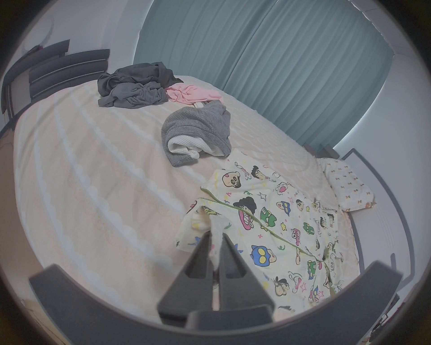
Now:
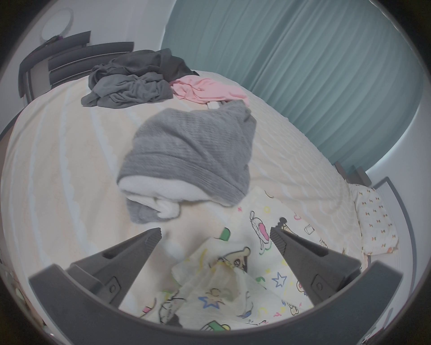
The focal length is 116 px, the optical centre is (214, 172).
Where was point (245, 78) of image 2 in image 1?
[217, 78]
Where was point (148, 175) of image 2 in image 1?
[187, 135]
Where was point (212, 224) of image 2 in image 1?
[215, 166]
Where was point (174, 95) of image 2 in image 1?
[169, 98]
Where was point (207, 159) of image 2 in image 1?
[211, 128]
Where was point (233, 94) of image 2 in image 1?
[211, 96]
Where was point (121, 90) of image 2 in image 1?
[135, 95]
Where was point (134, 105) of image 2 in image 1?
[144, 106]
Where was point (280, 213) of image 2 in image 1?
[253, 163]
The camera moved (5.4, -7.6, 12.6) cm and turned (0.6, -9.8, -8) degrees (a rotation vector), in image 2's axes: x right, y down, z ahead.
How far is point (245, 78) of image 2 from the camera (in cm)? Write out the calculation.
Same point in image 1: (217, 78)
Lens distortion: too large to triangulate
Estimated depth ≈ 104.4 cm
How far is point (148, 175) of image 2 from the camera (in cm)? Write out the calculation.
Same point in image 1: (187, 135)
Lens distortion: too large to triangulate
Estimated depth ≈ 9.6 cm
